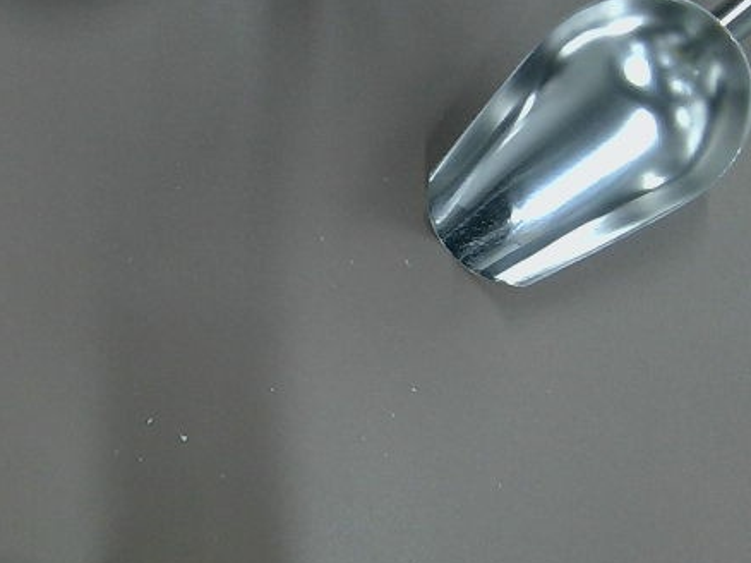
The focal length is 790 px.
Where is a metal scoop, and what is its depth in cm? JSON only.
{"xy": [623, 117], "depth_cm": 36.0}
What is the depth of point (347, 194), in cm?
39.5
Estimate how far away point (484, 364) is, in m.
0.386
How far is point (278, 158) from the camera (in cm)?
39.9
